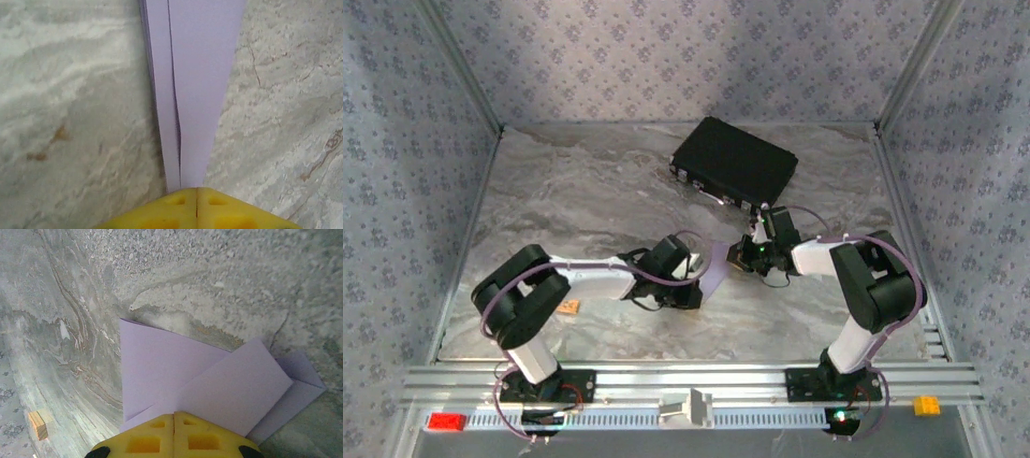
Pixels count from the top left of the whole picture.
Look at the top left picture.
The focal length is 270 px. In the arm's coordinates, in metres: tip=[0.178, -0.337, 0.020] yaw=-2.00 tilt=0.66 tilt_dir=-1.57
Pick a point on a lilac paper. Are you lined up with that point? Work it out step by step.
Lilac paper: pixel (205, 41)
Spot straight below the gripper: (184, 194)
Error right in the image ≈ 0.006 m
Error up in the image ≈ 0.056 m
Image right, in the arm's axes = (cos(yaw), sin(yaw)) = (cos(-2.00), sin(-2.00)) = (-0.416, -0.909)
Image up, in the arm's axes = (-sin(yaw), cos(yaw)) = (0.909, -0.416)
Move = error right · image right + error up · image up = 0.006 · (-0.416, -0.909) + 0.056 · (0.909, -0.416) = (0.048, -0.029) m
Target = tip + move = (0.178, -0.337) + (0.048, -0.029) = (0.226, -0.366) m
Distance to move = √(0.048² + (-0.029)²) = 0.056 m
Lined up (within 0.02 m)? 0.056 ≥ 0.02, so no
